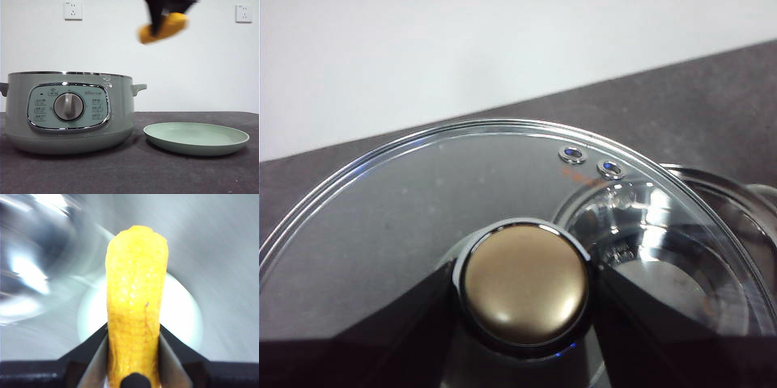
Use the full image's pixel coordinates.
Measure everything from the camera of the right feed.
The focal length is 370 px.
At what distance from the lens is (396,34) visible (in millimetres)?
672

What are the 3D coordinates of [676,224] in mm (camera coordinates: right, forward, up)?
(73, 176, -14)

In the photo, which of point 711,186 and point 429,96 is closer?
point 711,186

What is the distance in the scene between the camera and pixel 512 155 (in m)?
0.18

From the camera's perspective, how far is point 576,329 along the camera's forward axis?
0.10 m

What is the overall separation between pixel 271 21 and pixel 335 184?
625 millimetres

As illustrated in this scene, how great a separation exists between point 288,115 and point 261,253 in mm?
706

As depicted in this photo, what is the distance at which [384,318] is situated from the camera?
88mm

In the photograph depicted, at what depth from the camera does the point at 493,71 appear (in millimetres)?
759

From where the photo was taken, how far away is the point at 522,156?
0.18 m

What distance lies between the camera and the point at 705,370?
0.06 metres

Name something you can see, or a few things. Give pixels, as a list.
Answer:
- glass lid (420, 195)

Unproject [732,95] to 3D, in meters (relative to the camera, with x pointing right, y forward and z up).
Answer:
(0.426, 0.756, 0.204)

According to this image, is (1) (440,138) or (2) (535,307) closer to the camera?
(2) (535,307)

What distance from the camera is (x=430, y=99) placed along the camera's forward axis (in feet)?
2.53

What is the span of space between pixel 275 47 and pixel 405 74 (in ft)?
0.72

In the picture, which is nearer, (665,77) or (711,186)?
(711,186)

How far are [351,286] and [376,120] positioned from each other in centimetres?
69.5
